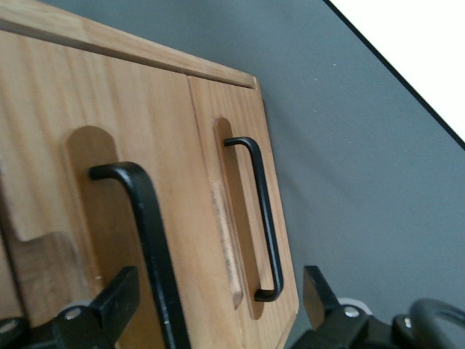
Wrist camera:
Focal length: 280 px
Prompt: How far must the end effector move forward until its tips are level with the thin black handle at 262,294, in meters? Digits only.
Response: 0.124

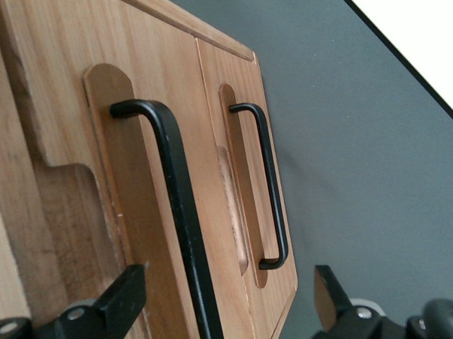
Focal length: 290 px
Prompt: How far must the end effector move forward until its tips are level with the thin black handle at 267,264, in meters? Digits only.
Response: 0.135

